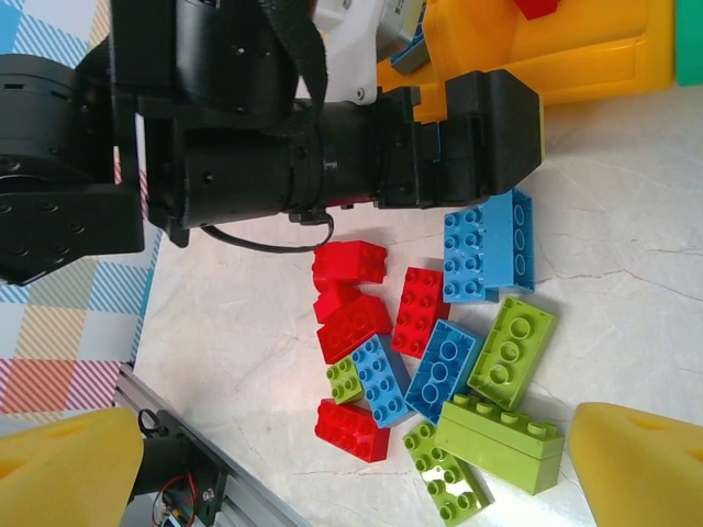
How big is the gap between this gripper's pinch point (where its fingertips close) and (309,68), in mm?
133

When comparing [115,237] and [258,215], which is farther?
[258,215]

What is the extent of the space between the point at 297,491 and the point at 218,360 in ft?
0.670

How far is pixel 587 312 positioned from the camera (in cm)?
25.0

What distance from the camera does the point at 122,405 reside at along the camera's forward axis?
738mm

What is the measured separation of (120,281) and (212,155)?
27.25 inches

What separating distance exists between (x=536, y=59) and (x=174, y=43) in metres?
0.203

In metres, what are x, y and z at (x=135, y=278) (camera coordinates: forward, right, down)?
(0.788, -0.386, 0.024)

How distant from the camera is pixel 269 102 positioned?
0.163 meters

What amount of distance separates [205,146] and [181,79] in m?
0.030

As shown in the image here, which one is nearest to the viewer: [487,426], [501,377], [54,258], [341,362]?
[54,258]

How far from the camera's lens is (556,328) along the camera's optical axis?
0.260 metres

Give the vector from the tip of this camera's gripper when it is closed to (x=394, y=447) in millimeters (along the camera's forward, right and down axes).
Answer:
(235, 36, 104)

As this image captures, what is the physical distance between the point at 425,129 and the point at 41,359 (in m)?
0.756

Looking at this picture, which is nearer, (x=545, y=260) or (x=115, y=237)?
(x=115, y=237)

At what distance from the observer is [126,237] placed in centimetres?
17.3

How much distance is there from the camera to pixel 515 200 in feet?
0.909

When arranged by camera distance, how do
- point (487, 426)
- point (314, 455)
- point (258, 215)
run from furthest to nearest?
point (314, 455), point (487, 426), point (258, 215)

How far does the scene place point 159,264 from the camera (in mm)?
732

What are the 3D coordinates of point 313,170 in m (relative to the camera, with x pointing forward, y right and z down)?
(0.208, -0.016, -0.045)

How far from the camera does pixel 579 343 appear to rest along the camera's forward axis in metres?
0.250

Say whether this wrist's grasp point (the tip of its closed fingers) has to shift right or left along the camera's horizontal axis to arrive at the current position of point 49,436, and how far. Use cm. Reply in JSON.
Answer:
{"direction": "left", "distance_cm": 5.4}

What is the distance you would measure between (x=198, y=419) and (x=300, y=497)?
0.215 metres

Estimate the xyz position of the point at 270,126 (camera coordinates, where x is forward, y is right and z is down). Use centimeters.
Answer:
(17.7, -3.1, -5.7)

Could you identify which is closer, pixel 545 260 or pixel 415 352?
pixel 545 260

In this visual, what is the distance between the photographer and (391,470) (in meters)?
0.326

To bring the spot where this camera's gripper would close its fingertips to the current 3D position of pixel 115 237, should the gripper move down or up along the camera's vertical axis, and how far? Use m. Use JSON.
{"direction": "up", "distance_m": 0.046}
